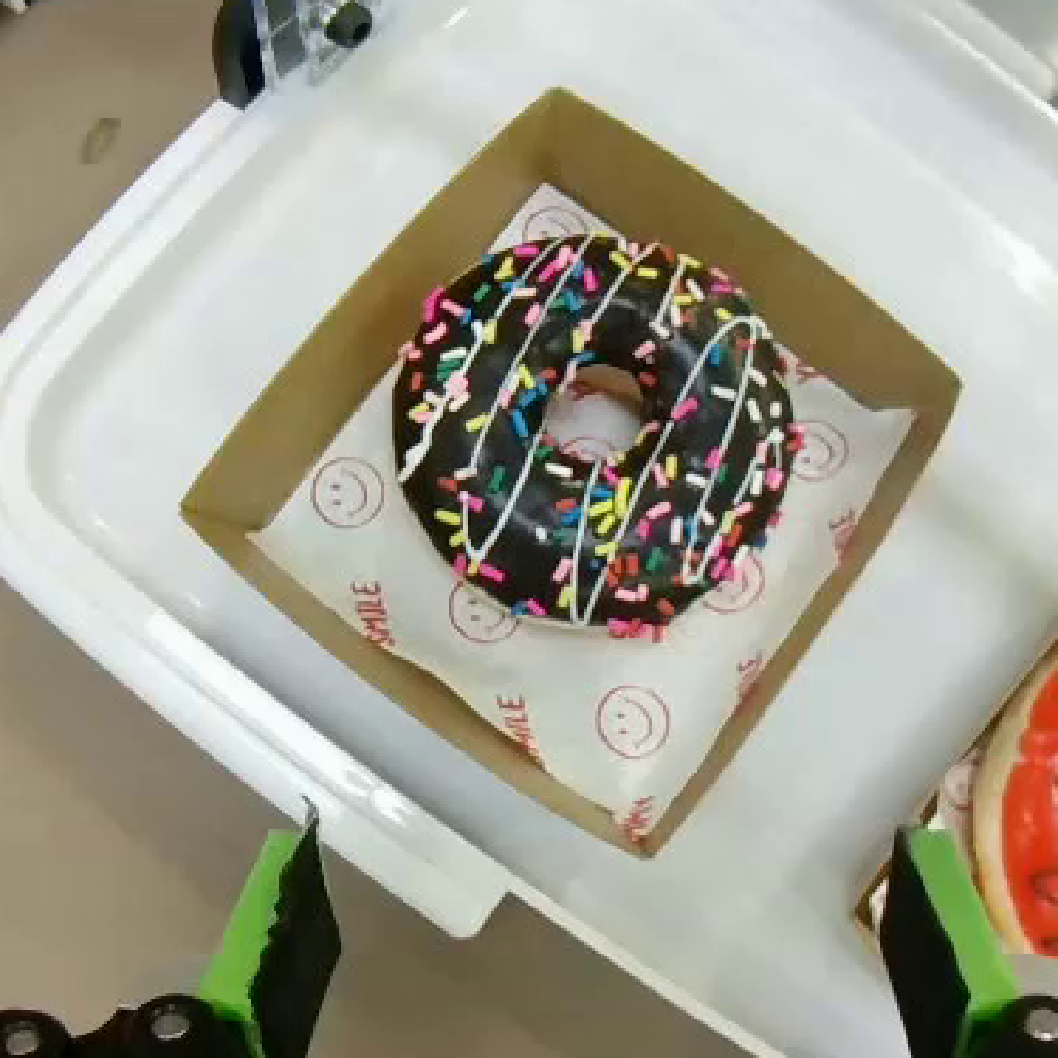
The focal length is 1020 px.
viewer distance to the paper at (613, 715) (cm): 23.2
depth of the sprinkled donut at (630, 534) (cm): 21.6
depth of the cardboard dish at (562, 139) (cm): 24.3
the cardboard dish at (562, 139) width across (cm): 13.2
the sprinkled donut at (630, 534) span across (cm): 8.8
